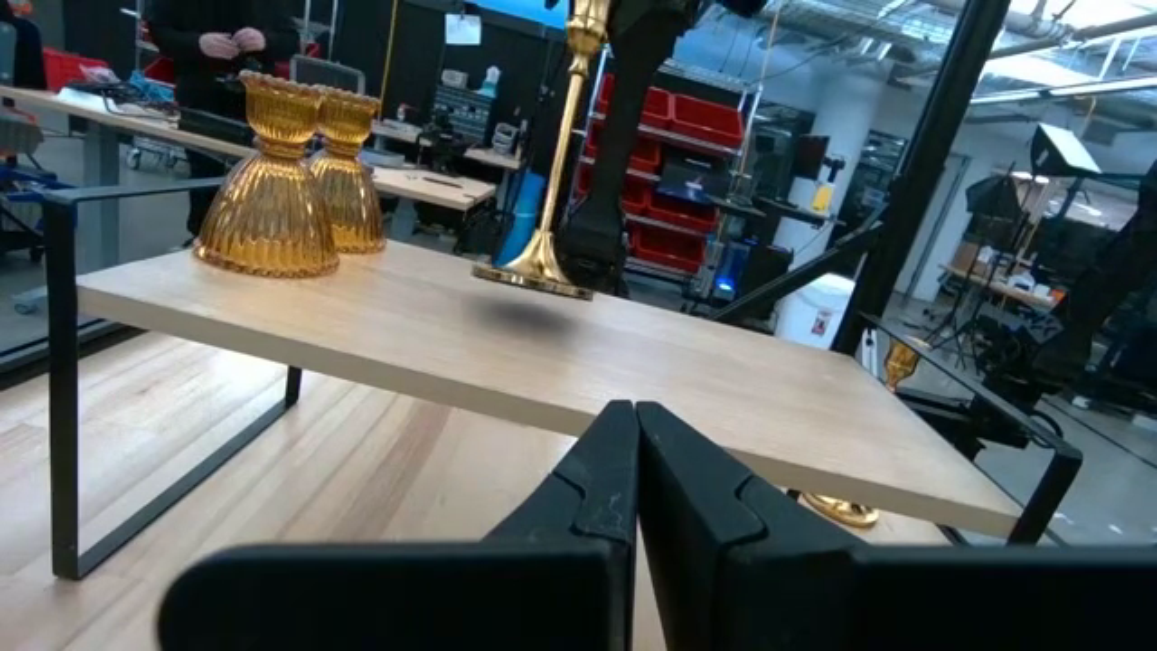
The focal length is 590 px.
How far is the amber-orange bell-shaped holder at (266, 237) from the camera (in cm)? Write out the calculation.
Physical span ≈ 9.7 cm
Edge pixels: (260, 275), (310, 87)
Apparent span = √((310 − 260)² + (275 − 87)²) = 195 px
Distance = focal length × physical span ÷ apparent span = 590 × 9.7 ÷ 195 = 29.3 cm
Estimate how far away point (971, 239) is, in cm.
352.4
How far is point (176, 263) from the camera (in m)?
0.269
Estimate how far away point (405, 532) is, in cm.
35.2
